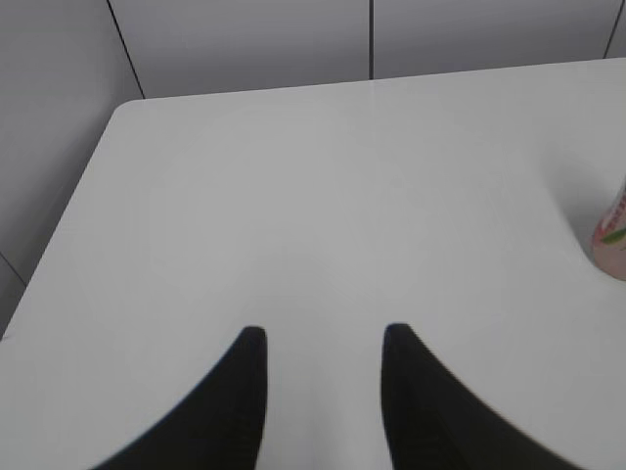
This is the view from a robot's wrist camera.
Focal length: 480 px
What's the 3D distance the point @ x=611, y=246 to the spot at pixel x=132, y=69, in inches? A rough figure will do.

29 in

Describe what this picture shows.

Two dark gripper fingers reach over a plain white tabletop with grey panels behind it, and a pinkish object with a bit of green is partly visible at the right edge.

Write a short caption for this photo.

Gripper over a nearly empty white table

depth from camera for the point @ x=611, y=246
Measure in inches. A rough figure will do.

17 in

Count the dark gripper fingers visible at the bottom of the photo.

Two

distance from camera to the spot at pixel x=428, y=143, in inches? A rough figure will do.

24 in

